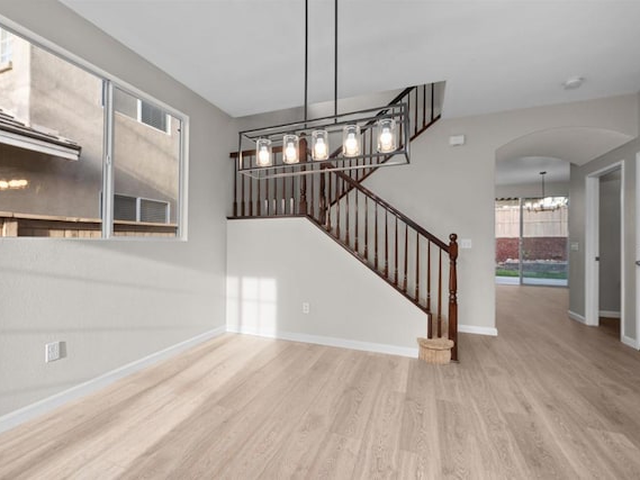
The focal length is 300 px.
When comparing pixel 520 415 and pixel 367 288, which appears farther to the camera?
pixel 367 288

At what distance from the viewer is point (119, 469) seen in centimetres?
155

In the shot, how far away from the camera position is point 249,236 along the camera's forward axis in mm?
3878

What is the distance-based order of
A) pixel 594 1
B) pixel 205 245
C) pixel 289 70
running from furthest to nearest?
pixel 205 245 → pixel 289 70 → pixel 594 1

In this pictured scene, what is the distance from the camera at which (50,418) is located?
6.56 feet

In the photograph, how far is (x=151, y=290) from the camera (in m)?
2.86

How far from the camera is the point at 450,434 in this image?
1854 millimetres

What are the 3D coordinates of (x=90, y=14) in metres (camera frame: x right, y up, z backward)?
(-1.73, 1.70, -2.23)

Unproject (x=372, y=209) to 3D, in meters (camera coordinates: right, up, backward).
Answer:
(0.74, 0.43, -4.19)

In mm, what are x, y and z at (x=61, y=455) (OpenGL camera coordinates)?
(-1441, -1203, -1653)

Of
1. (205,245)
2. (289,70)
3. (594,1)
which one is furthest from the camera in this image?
(205,245)

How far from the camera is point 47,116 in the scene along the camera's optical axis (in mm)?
2168

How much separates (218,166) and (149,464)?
310cm

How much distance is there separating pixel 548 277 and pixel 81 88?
10451 mm

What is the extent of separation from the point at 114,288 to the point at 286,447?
6.27 ft

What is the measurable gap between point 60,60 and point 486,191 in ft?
14.6

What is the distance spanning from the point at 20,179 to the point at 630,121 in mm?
5765

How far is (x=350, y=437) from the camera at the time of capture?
1.82 meters

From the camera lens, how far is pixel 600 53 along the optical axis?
261 centimetres

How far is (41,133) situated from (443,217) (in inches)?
164

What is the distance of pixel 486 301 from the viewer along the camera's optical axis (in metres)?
3.86

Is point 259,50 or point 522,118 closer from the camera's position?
point 259,50

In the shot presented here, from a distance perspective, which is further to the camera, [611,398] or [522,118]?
[522,118]
